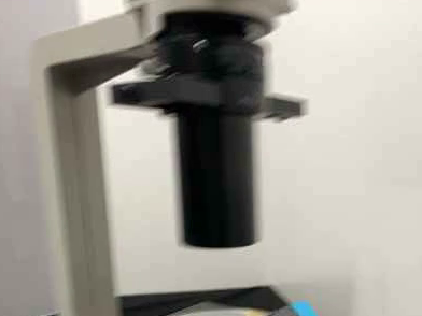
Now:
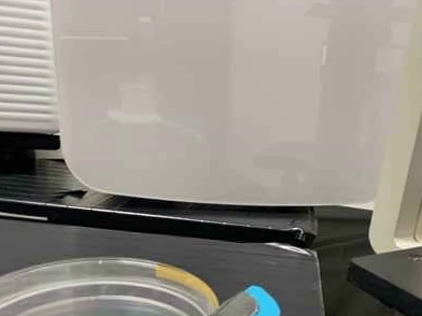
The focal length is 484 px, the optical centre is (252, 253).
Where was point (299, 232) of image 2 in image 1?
out of view
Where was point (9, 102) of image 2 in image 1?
out of view
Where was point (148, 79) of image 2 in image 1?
out of view
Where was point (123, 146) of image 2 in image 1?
out of view
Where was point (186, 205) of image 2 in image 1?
out of view
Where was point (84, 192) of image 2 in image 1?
out of view
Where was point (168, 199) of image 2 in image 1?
out of view
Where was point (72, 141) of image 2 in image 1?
out of view
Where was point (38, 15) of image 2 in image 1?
out of view
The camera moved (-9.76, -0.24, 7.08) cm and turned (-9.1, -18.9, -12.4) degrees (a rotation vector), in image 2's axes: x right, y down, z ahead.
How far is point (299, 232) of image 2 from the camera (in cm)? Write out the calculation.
Match in image 1: out of view, so can't triangulate
Estimated depth ≈ 34.4 cm
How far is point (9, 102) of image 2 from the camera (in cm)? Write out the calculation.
Match in image 1: out of view, so can't triangulate
Estimated depth ≈ 40.8 cm
